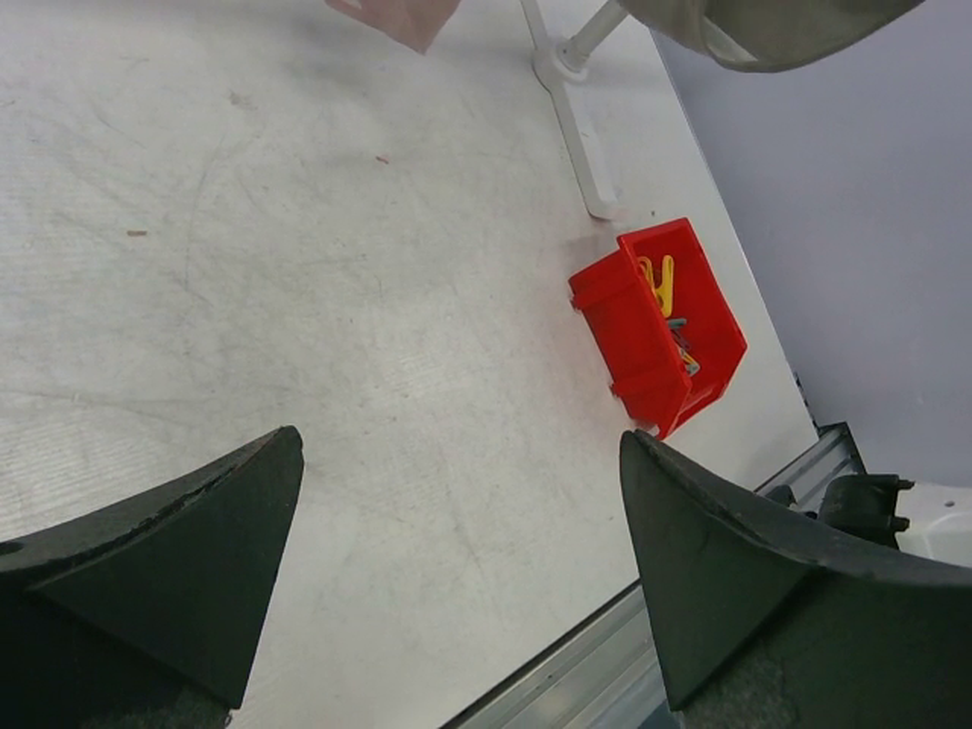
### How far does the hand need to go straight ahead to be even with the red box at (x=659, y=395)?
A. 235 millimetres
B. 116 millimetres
A

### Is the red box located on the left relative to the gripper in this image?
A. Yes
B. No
B

